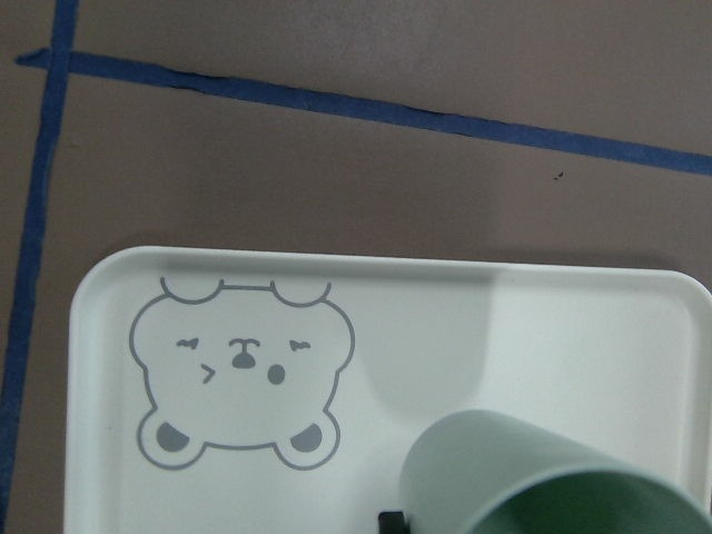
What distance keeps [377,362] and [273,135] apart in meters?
0.119

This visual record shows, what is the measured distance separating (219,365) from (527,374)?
0.493 feet

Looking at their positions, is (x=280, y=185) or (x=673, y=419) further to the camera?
(x=673, y=419)

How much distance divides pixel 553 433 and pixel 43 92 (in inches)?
11.43

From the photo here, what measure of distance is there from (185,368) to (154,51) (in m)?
0.146

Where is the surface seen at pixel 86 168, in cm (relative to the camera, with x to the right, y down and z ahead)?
(-12.3, -4.4, 23.2)

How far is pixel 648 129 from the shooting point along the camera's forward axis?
0.262 metres

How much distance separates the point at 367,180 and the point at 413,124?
0.116 ft

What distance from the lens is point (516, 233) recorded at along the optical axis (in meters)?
0.256

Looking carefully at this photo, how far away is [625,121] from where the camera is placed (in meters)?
0.261

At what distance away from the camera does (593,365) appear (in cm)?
26.0

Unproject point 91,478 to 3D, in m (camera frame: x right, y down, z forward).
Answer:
(-0.120, 0.097, 0.232)

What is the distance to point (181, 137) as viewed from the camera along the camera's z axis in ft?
0.776

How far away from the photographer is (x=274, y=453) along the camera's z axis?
0.244 meters

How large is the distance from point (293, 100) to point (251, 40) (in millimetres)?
33

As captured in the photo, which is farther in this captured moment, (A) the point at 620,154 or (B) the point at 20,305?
(A) the point at 620,154

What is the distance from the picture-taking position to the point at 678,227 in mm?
266

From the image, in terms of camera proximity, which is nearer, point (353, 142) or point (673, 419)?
point (353, 142)

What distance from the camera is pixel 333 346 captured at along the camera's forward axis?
0.805ft

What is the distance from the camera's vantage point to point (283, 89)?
0.790ft

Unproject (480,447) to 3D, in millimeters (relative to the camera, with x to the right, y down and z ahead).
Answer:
(39, 58, 164)
